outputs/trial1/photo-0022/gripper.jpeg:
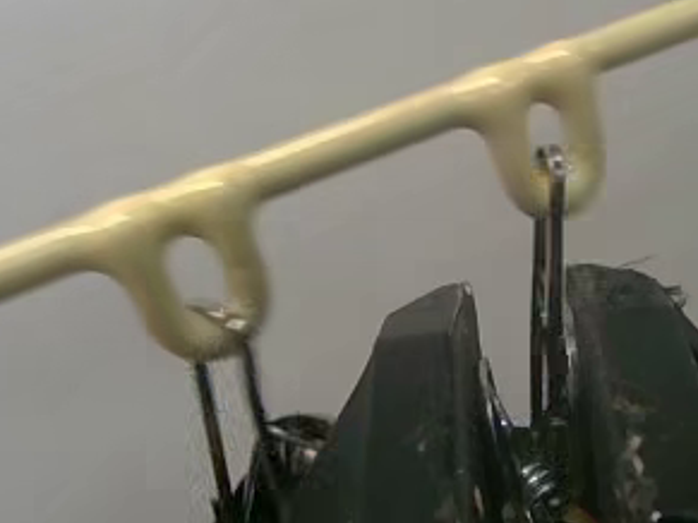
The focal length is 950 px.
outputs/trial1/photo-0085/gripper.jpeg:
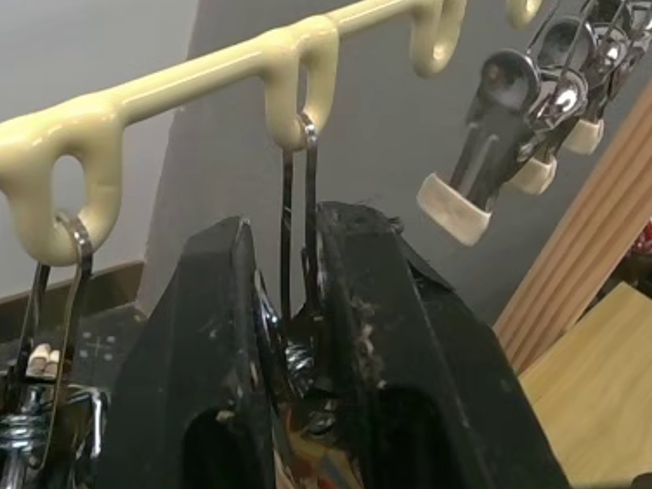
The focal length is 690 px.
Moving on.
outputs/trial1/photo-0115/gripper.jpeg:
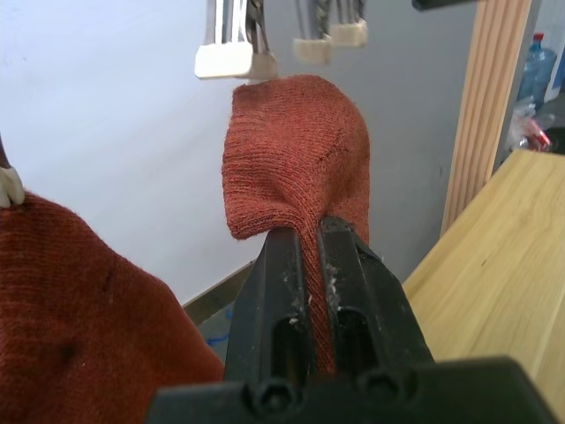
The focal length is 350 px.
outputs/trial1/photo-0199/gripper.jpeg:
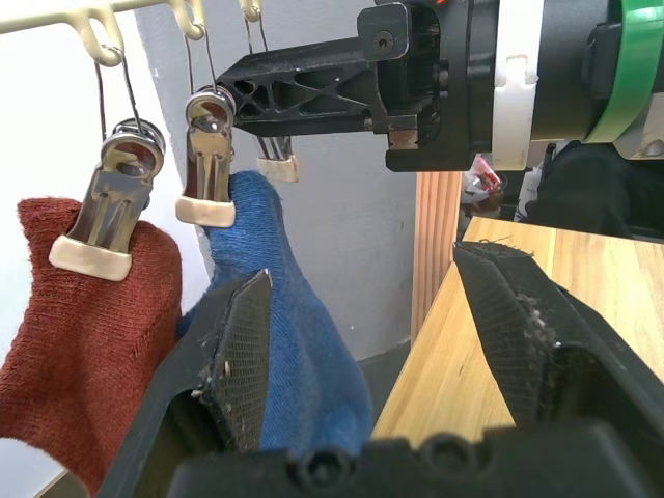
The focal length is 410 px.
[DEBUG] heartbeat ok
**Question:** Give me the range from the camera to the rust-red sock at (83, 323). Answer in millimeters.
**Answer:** 110

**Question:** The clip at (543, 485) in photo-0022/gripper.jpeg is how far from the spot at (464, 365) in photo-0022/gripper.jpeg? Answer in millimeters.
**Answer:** 13

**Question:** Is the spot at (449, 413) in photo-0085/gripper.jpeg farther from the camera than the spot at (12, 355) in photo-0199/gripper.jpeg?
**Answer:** nope

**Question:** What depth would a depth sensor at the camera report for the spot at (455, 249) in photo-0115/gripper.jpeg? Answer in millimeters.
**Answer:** 303

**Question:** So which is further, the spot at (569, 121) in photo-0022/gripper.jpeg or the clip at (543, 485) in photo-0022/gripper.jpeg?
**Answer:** spot at (569, 121) in photo-0022/gripper.jpeg

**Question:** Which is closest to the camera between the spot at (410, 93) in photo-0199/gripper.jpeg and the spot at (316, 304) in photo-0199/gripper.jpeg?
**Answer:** spot at (410, 93) in photo-0199/gripper.jpeg

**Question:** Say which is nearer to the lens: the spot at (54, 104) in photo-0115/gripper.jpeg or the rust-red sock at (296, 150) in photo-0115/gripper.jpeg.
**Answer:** rust-red sock at (296, 150) in photo-0115/gripper.jpeg

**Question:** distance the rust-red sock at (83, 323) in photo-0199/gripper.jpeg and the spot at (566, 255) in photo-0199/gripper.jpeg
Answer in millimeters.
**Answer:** 452

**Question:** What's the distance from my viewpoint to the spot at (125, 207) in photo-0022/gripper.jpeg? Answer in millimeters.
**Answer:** 121

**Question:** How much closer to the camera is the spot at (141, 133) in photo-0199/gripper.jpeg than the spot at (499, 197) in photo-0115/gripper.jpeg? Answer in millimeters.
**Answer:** 267

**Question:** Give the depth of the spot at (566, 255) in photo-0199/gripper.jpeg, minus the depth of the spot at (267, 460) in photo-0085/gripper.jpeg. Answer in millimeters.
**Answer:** 369

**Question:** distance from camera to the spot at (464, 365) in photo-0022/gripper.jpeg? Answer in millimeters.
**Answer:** 90

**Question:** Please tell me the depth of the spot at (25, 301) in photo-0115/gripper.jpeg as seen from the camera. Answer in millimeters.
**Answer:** 103

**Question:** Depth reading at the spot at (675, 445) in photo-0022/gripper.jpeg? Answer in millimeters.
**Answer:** 69

